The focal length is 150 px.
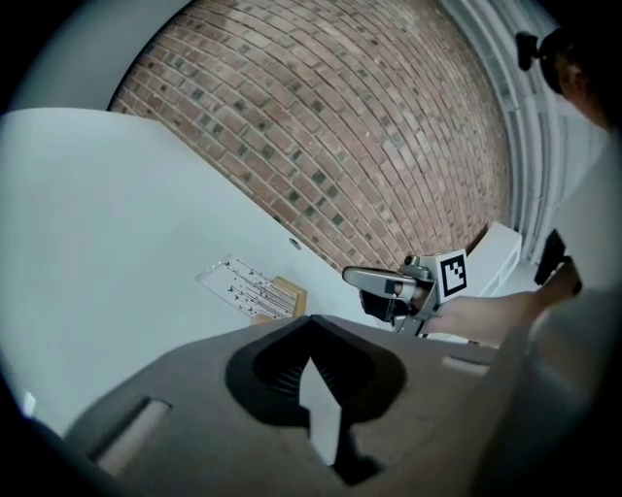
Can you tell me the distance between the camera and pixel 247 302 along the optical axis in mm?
185

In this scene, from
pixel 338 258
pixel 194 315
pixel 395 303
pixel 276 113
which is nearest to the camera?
pixel 194 315

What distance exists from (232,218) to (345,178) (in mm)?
426

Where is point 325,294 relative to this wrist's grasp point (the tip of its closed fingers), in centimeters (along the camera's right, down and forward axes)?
(3.3, 8.8, 31.4)

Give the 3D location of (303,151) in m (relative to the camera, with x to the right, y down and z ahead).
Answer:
(-0.026, -0.337, 0.462)

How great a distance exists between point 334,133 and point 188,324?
62.3 cm

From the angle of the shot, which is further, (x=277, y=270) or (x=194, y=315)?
(x=277, y=270)

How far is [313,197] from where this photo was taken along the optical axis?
547 millimetres

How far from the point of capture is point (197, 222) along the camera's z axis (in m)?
0.223

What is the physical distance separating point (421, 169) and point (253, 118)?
721 mm

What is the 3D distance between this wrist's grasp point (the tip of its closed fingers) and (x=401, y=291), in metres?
0.136

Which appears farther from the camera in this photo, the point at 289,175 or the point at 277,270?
the point at 289,175

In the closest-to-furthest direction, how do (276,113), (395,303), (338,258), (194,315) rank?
1. (194,315)
2. (395,303)
3. (276,113)
4. (338,258)

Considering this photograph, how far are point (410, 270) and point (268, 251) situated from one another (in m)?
0.305

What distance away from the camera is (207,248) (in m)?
0.208

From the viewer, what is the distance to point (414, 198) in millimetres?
601

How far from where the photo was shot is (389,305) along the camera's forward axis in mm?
218

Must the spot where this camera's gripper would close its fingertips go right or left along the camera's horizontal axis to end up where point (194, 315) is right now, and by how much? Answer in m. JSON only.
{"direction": "left", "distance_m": 0.136}

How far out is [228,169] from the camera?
1.479 feet

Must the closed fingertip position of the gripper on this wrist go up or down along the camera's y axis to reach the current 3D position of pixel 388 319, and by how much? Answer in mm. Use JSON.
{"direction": "down", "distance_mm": 74}

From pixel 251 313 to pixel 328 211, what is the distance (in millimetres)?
492

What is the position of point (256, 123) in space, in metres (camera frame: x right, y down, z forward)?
(-0.187, -0.420, 0.392)

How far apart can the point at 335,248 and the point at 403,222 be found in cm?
37.3

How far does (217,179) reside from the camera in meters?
0.401

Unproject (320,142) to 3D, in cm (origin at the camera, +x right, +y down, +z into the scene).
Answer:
(3.2, -37.2, 45.2)

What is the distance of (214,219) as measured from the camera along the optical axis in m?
0.267

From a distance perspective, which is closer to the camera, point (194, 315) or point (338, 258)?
point (194, 315)
